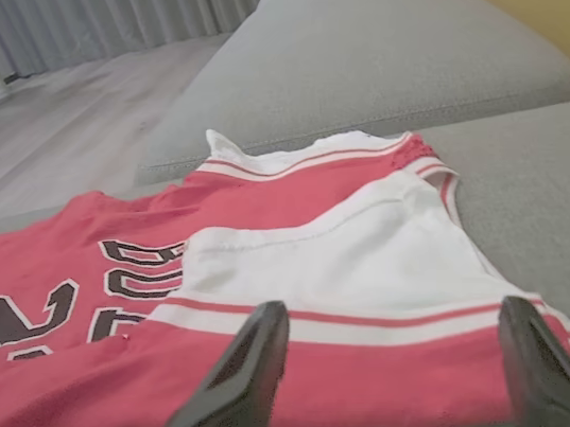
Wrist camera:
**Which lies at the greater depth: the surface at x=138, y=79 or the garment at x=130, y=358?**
the surface at x=138, y=79

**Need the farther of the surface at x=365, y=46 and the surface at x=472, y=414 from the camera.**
the surface at x=365, y=46

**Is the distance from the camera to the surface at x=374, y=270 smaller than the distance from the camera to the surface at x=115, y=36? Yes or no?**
yes

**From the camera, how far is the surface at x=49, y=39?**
3.87 meters

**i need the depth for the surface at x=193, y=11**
3.68 meters

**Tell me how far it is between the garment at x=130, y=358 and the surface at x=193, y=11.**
3.76 meters

